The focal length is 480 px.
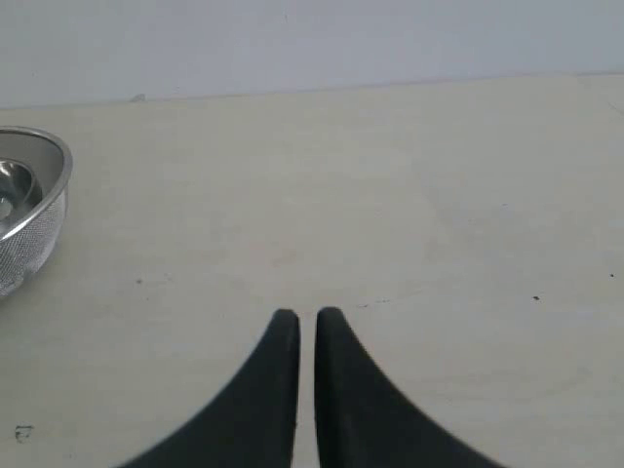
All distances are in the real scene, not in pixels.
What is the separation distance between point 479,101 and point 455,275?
1.111ft

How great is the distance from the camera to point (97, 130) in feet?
2.019

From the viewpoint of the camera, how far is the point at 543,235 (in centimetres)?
41.0

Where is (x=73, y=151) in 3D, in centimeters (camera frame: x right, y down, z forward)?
(-27.8, -7.1, 56.8)

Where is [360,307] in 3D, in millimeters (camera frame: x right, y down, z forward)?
(37, 70, 354)

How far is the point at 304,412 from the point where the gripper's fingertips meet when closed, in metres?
0.195

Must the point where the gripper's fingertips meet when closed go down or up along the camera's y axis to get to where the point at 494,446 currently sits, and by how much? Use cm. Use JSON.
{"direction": "down", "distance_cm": 9.7}

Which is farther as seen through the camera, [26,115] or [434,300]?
[26,115]

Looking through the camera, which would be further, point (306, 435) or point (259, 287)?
point (259, 287)

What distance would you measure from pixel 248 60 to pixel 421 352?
46.2 centimetres

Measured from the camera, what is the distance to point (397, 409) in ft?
0.246

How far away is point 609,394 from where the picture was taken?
0.950ft

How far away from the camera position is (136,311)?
0.363m

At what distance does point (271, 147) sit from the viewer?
0.559m

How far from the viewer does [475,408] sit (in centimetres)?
28.7

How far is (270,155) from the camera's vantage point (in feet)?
1.786

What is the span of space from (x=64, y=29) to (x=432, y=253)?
51.9cm

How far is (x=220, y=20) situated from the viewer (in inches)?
23.88

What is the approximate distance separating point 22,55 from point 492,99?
0.605m

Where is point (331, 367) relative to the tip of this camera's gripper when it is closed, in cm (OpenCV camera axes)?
(0.4, -0.3, -3.2)

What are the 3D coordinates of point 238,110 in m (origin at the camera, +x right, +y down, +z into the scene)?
(-0.097, -0.136, 0.646)

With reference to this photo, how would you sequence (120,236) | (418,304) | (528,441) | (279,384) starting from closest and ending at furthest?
(279,384), (528,441), (418,304), (120,236)

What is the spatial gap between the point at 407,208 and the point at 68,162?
292mm

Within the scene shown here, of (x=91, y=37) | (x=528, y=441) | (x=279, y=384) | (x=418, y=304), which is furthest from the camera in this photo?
(x=91, y=37)

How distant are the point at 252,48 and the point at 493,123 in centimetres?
31.9

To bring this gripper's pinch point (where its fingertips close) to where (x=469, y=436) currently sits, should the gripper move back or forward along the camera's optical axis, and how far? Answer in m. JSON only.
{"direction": "forward", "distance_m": 0.153}

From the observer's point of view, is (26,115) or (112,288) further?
(26,115)
